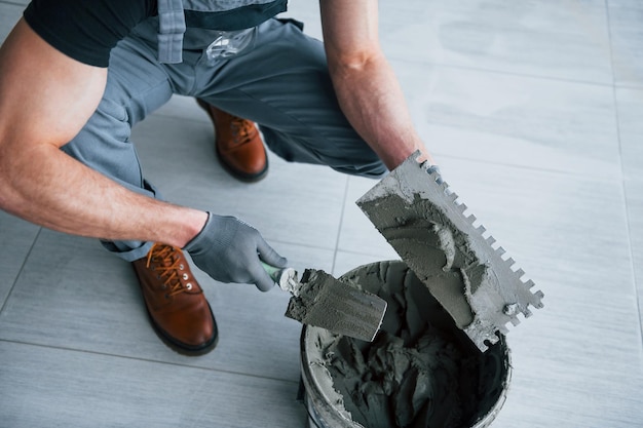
What's the distance to the brown leather boot at (176, 301) from the camera position in metres? 1.66 meters.
What's the distance to the notched trowel at (449, 253) from the camera position in metres? 1.39 meters.
What's the distance to the spot at (452, 360) from the camera position in metres? 1.52 meters.
What's the distance to the small trowel at (330, 303) from the camera position in metres? 1.42 meters.
What's the distance to the spot at (487, 272) from the camera position in metres? 1.38 meters.
What's the distance to the spot at (2, 61) from the camera position in metres? 1.30 meters.
